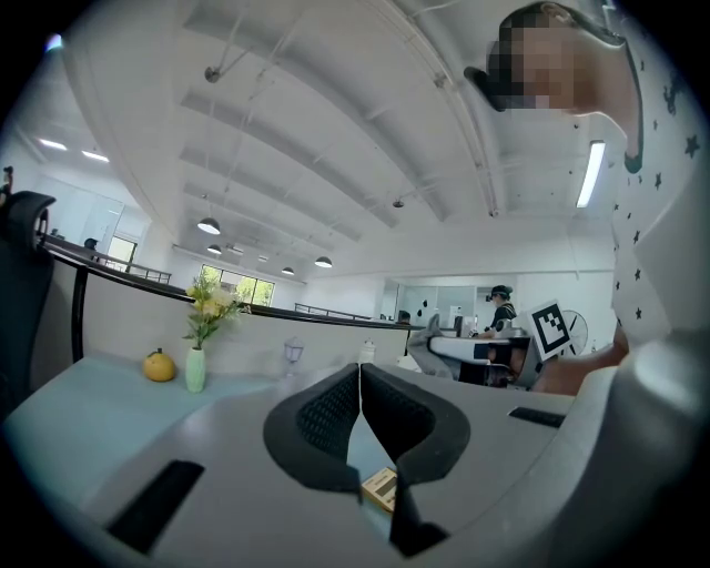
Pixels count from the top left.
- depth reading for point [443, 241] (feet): 12.3
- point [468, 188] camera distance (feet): 8.5
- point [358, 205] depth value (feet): 13.0
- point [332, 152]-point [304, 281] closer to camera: point [332, 152]
